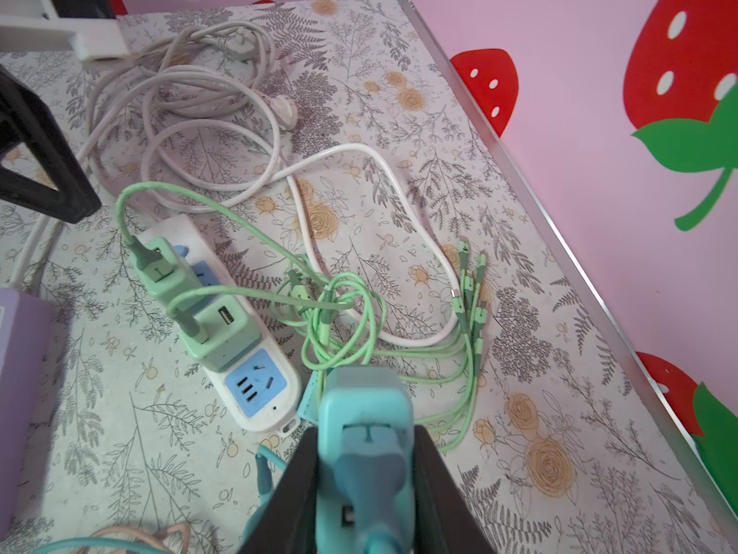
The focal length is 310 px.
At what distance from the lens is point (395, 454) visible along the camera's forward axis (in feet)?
0.258

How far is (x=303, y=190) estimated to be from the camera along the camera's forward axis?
0.337 meters

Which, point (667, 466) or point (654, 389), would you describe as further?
point (654, 389)

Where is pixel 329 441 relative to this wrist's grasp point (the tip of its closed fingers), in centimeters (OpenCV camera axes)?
(-1.0, -0.8, -1.2)

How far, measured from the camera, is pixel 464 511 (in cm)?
6.6

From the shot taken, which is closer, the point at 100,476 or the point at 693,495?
the point at 100,476

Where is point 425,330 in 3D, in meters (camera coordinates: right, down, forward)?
(0.053, 0.046, 0.293)

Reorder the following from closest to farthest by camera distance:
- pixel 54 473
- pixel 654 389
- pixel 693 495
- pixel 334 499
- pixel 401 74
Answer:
pixel 334 499 < pixel 54 473 < pixel 693 495 < pixel 654 389 < pixel 401 74

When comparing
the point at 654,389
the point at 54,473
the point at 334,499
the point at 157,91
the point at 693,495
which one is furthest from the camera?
the point at 157,91

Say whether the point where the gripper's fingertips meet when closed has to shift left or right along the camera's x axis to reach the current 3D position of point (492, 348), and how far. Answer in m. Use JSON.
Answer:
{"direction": "right", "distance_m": 0.116}

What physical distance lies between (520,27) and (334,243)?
324 millimetres

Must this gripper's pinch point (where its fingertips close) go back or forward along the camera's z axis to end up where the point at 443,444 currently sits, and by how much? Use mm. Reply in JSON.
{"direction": "forward", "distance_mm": 161}

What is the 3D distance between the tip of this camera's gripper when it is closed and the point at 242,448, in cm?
18.6

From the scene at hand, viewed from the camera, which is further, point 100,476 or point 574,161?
point 574,161

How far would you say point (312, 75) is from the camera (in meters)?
0.410

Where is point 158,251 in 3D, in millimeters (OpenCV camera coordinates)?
(-147, -17, 215)

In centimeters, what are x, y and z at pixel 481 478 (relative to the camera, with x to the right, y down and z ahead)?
(8.9, 15.0, 25.0)

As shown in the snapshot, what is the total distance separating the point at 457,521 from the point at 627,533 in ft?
0.977

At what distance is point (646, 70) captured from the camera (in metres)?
0.262

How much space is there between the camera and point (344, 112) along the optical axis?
0.390 m

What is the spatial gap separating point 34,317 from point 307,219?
231mm

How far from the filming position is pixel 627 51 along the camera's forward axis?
27.1 centimetres

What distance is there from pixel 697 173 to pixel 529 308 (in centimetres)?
16.0

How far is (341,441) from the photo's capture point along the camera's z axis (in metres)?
0.082

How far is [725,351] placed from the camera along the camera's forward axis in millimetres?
260

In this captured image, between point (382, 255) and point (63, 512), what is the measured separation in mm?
299

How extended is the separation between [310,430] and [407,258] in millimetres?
242
